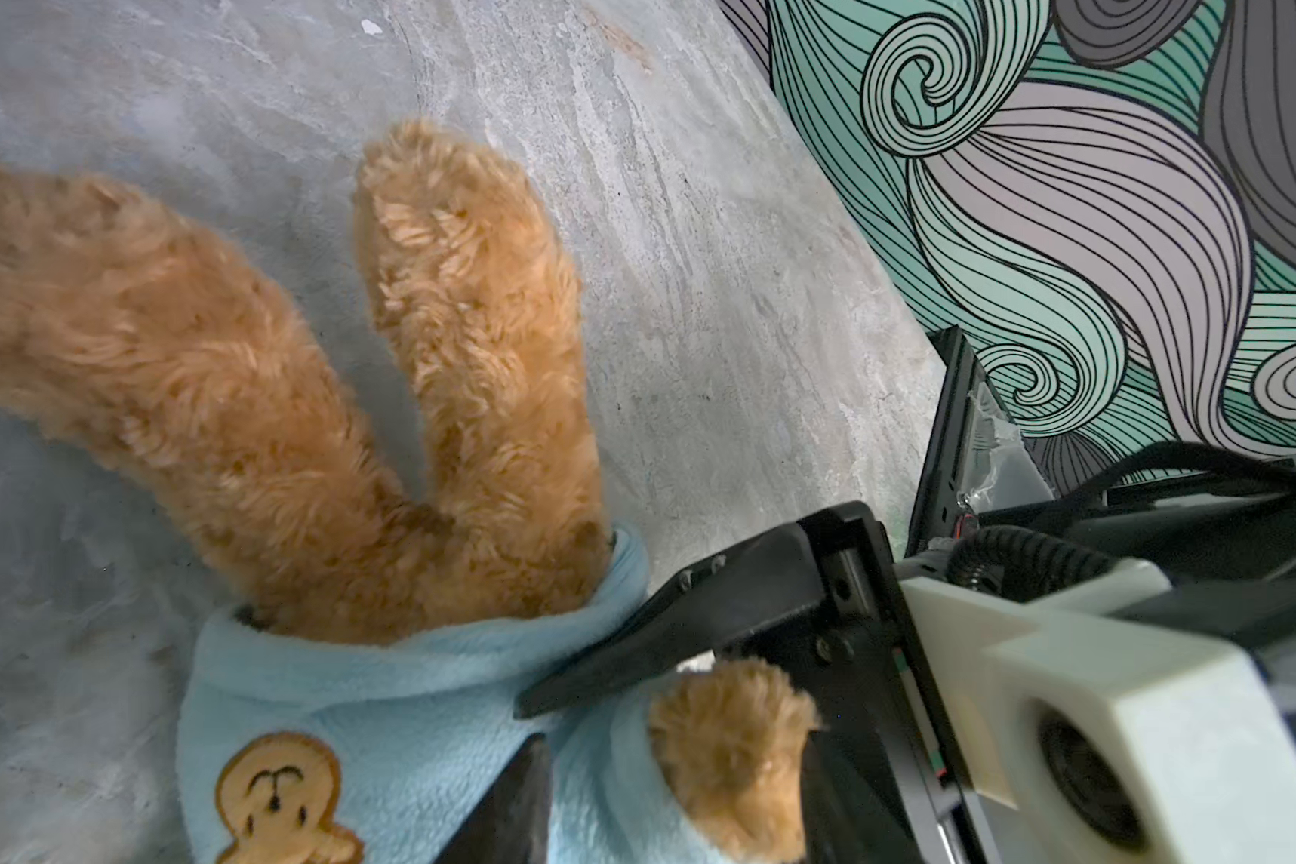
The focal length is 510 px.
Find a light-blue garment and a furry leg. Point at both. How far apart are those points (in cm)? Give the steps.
Light-blue garment: pixel (407, 707), depth ~ 11.9 cm
Furry leg: pixel (468, 273), depth ~ 13.3 cm
Difference across the image ~ 10.0 cm
Depth difference = 13.3 - 11.9 = 1.4 cm
Total distance = sqrt(difference across the image**2 + depth difference**2) = sqrt(10.0**2 + 1.4**2) = 10.1 cm
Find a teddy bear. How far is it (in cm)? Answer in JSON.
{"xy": [352, 733], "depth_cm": 11.7}
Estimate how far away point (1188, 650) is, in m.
0.06
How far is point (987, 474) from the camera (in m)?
0.56
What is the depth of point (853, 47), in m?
0.48
